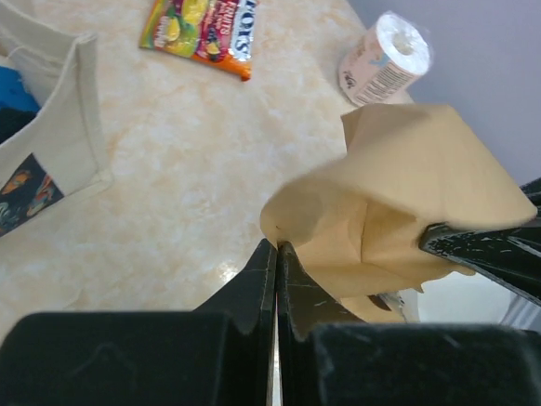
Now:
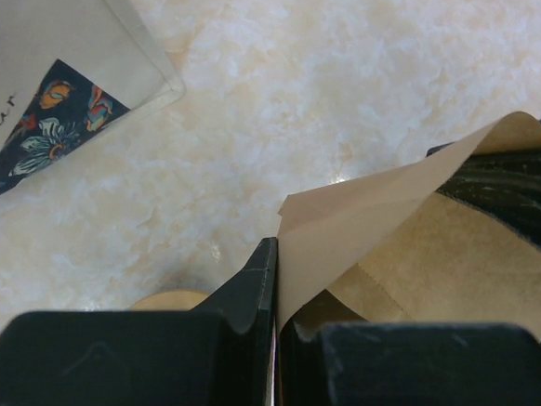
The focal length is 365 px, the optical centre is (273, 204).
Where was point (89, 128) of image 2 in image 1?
[28, 213]
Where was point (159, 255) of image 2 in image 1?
hidden
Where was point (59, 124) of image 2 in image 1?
[7, 209]
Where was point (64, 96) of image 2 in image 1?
[21, 183]
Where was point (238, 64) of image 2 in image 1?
[160, 160]
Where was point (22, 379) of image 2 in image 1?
on the gripper
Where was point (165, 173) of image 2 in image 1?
[94, 254]
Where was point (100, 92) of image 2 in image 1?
[49, 181]
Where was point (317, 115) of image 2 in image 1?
[228, 201]
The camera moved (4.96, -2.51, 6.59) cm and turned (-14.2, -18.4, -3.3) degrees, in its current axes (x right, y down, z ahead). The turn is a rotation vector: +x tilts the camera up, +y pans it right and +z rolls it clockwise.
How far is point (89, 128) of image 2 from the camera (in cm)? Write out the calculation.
Same point in image 1: (28, 213)
Lens distortion: small
Corrected for the turn = (28, 213) rotated by (14.2, 18.4, 3.3) degrees = (171, 116)
Shift in x = 171 - 89 = 82 px
Pixels from centre = 171 - 273 = -102 px
Depth = (focal length * move right - pixels from centre * move ahead) / shift = (365 * 4.96 - (-102) * 6.59) / 82 = (1810.4 - (-672.18)) / 82 = 2482.58 / 82 = 30.3 cm
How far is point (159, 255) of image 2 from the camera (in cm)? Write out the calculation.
Same point in image 1: hidden, so can't triangulate
Estimated depth: about 36.6 cm
